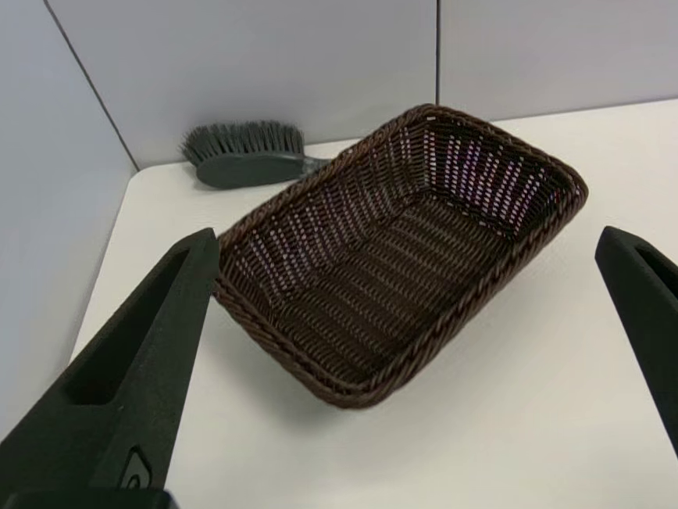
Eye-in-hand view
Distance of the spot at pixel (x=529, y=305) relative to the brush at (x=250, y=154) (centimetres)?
Approximately 35.9 cm.

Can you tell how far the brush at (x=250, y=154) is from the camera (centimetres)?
Approximately 60.6 cm.

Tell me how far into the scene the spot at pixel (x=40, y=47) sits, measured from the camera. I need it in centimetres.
Approximately 52.3 cm.

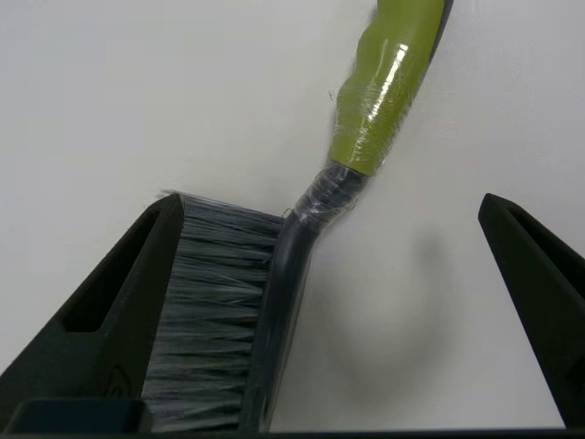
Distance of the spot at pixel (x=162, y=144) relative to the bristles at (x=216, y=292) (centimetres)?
Approximately 8.5 cm.

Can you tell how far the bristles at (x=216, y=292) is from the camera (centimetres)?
Approximately 17.2 cm.

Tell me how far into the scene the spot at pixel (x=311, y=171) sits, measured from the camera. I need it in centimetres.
Approximately 19.0 cm.

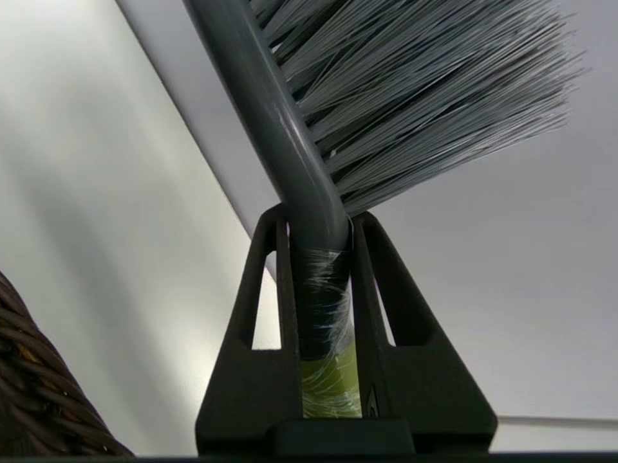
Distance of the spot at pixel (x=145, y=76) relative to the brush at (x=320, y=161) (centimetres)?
Approximately 25.0 cm.

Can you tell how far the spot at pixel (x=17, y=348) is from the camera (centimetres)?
Approximately 11.0 cm.

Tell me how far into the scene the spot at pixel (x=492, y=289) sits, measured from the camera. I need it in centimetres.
Approximately 20.3 cm.

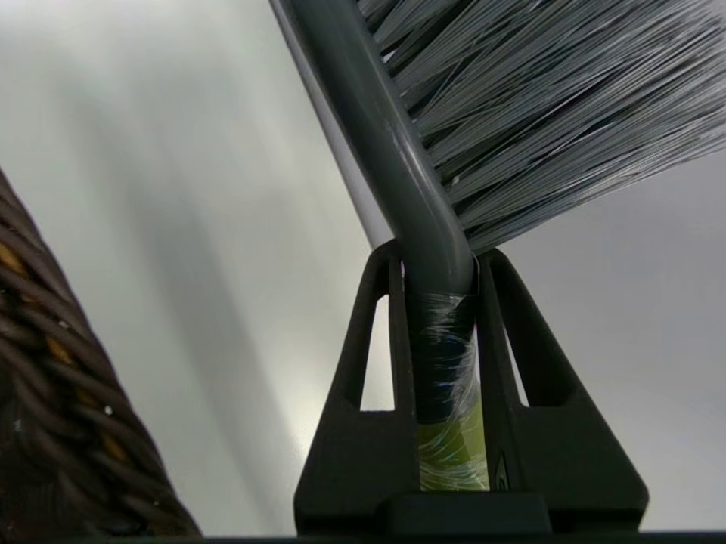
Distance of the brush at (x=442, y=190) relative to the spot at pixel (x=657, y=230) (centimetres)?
Approximately 17.2 cm.

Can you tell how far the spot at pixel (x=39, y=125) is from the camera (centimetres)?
Approximately 21.9 cm.

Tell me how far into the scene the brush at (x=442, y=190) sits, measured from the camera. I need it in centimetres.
Approximately 10.5 cm.

